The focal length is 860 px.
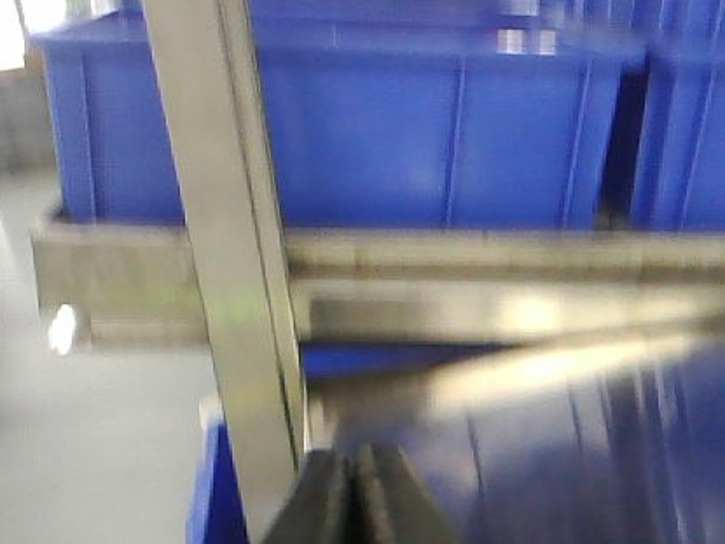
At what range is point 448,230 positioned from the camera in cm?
73.6

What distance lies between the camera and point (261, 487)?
0.689 meters

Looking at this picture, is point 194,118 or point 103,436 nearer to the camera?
point 194,118

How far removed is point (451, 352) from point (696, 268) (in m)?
0.214

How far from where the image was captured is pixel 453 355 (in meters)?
0.666

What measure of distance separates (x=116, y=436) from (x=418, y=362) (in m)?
1.566

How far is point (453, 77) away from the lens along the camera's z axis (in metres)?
0.681

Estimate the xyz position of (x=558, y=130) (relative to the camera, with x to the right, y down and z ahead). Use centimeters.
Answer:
(16.0, -11.6, 71.3)

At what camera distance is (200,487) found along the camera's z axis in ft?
3.267

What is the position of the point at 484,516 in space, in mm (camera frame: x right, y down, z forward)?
(69, 138, 487)

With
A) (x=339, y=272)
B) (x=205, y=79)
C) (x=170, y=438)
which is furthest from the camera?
(x=170, y=438)

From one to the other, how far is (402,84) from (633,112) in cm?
22.3

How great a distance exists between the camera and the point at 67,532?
174.8 cm

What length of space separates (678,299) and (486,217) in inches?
6.57

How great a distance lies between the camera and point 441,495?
19.99 inches

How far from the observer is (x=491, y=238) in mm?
682

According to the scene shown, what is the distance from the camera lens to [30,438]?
6.852ft

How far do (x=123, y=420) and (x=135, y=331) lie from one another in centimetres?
152.4

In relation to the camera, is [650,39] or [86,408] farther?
[86,408]

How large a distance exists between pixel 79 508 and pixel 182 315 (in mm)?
1311

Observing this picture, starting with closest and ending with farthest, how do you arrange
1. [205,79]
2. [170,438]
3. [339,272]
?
[205,79]
[339,272]
[170,438]

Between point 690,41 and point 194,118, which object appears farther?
point 690,41

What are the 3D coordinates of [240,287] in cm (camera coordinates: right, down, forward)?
(-9.0, 1.2, 63.3)
